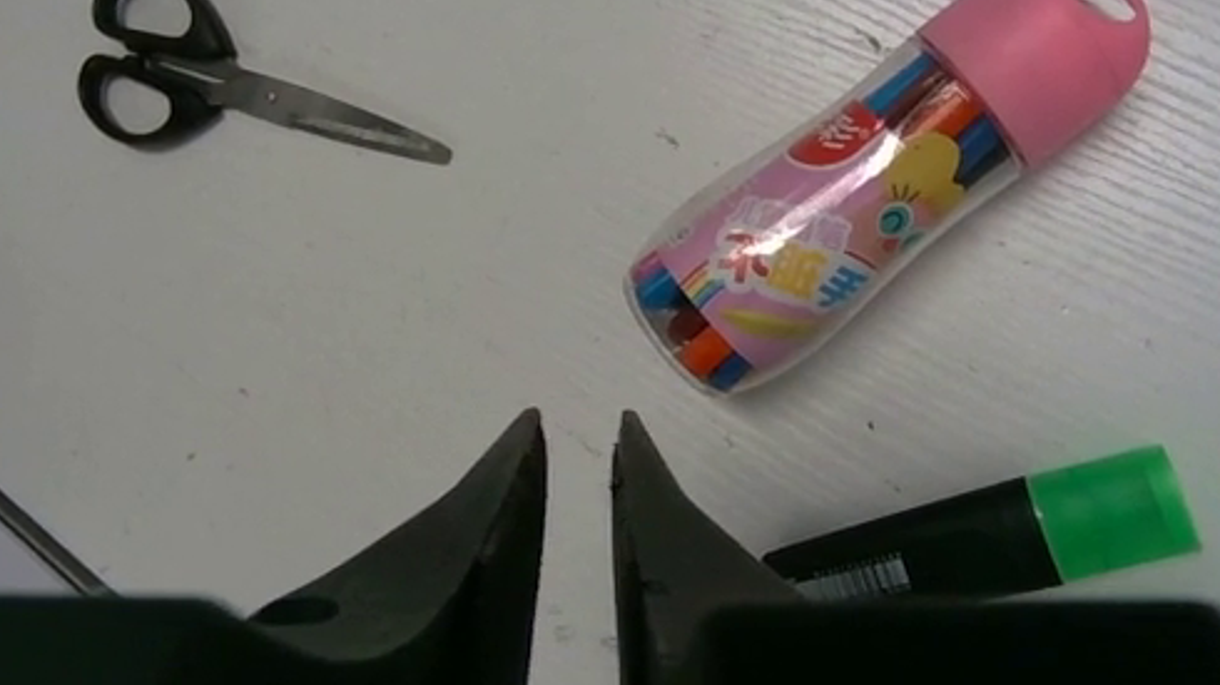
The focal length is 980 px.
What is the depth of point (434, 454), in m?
0.32
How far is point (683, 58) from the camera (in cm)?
28.2
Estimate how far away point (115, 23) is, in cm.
35.6
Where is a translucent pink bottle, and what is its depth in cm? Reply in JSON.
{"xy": [795, 240], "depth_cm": 22.8}
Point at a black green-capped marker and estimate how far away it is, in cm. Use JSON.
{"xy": [1059, 526], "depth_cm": 23.4}
